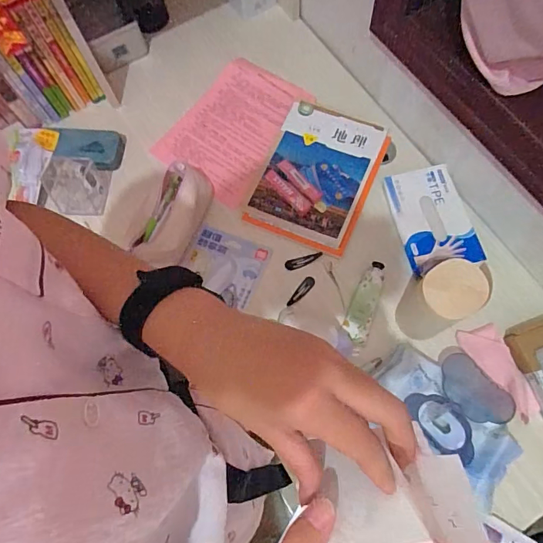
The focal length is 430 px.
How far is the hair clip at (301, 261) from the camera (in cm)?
73.0
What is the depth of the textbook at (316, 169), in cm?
76.9
